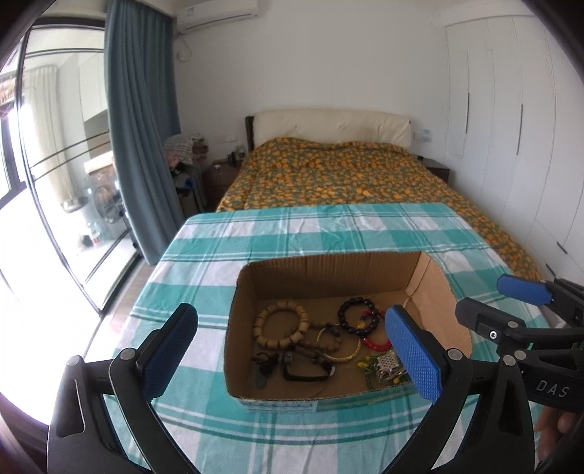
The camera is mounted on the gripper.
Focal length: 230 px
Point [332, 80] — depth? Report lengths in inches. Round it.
71 in
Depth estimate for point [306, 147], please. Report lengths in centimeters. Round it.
191 cm
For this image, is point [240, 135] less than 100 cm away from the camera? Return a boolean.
false
